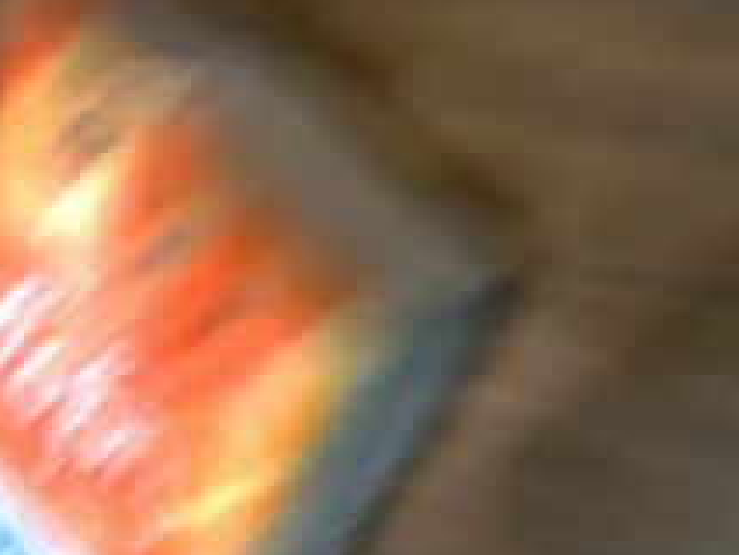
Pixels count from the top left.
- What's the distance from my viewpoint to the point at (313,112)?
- 12.1cm
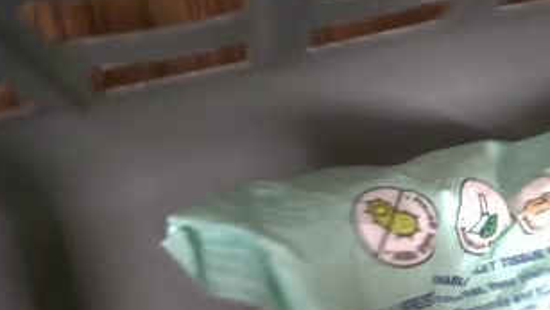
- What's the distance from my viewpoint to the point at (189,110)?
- 12.0cm
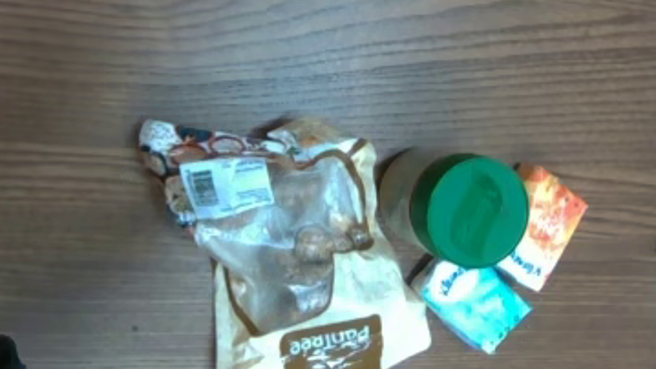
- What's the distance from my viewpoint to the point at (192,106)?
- 37.8cm
